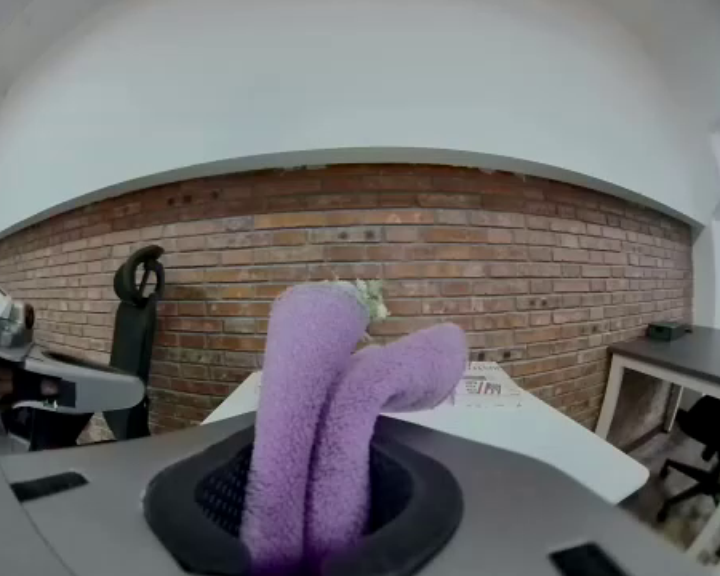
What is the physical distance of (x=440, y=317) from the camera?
0.804m

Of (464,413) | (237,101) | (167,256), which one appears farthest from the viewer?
(167,256)

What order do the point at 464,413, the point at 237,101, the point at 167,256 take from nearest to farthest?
the point at 464,413, the point at 237,101, the point at 167,256

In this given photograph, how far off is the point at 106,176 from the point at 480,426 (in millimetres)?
1363

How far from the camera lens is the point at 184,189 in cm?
71.3

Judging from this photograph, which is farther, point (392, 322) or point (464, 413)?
point (392, 322)

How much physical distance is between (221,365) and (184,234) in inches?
19.73

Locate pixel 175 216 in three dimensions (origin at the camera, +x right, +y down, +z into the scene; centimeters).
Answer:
(-67.5, -27.3, 71.0)

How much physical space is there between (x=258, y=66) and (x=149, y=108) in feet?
1.418

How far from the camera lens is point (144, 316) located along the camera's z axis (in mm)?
382

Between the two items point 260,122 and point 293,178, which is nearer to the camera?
point 260,122

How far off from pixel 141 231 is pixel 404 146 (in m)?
0.998

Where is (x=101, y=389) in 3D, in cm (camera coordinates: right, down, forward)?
(-18.3, 7.7, 10.6)

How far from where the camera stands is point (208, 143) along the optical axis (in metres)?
0.578

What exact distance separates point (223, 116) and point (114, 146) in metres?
0.476

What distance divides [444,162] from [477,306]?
0.491m

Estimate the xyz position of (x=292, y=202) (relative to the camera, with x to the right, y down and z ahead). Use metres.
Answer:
(-0.219, -0.288, 0.755)

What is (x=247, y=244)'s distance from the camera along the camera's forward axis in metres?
0.740

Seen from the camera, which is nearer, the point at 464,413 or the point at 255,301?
the point at 464,413

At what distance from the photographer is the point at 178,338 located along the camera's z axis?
712 mm

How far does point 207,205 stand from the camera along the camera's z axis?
2.373 ft

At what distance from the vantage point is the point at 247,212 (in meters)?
0.739

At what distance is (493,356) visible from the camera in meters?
0.824
